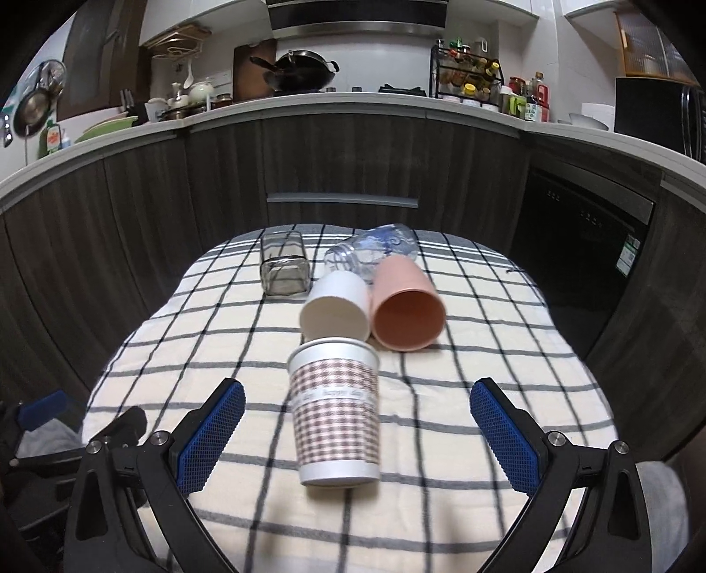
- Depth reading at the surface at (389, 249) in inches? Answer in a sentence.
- Relative to the camera, the surface at (389, 249) sits at a depth of 13.6 inches.
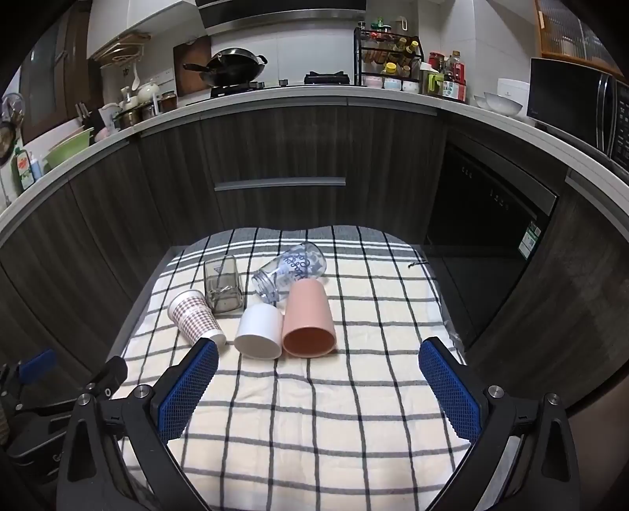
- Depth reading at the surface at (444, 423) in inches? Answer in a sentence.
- Relative to the camera, the surface at (444, 423) sits at a depth of 9.7 inches.
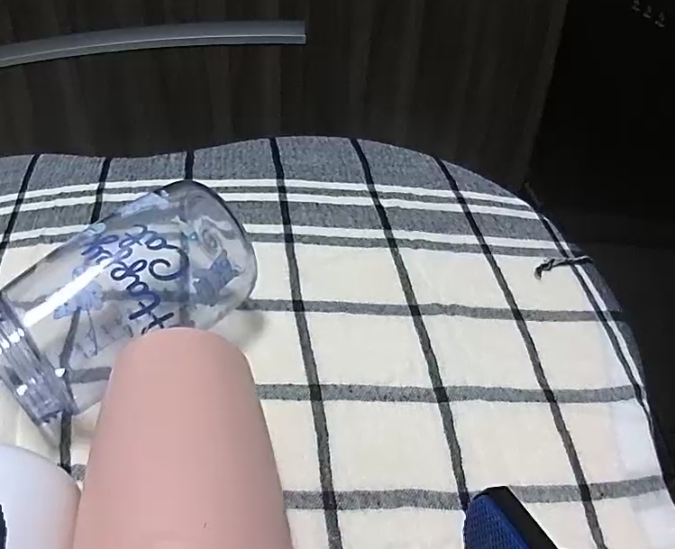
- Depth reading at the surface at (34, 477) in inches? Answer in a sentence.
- Relative to the camera, the surface at (34, 477) sits at a depth of 5.9 inches.
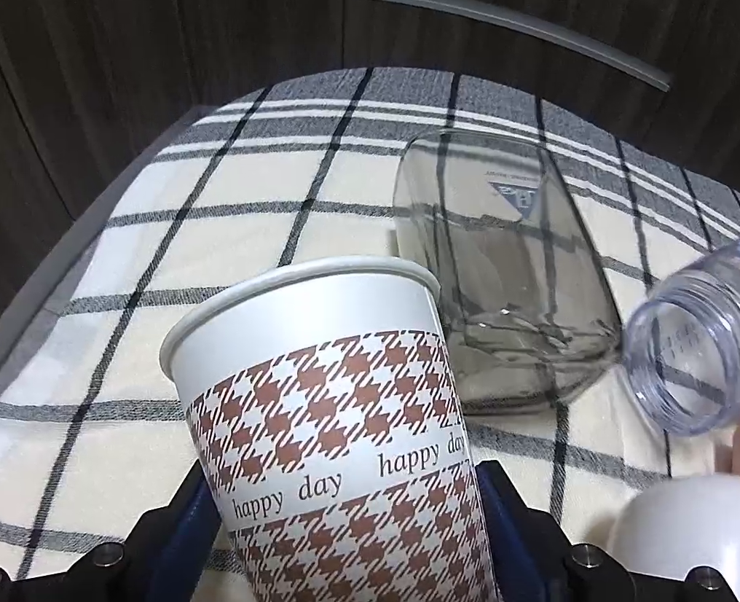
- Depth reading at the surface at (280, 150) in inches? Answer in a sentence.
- Relative to the camera, the surface at (280, 150) sits at a depth of 9.4 inches.
